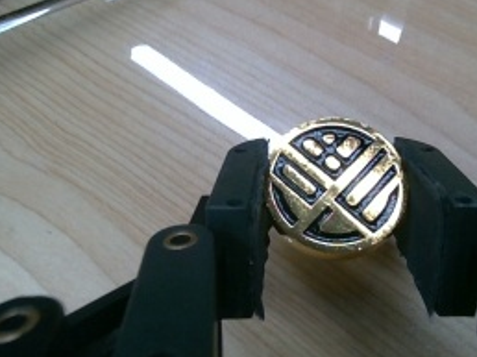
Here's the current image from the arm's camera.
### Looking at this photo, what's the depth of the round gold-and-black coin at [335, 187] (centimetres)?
I'd say 7.7 centimetres.

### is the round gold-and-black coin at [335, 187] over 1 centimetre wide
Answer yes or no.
Yes

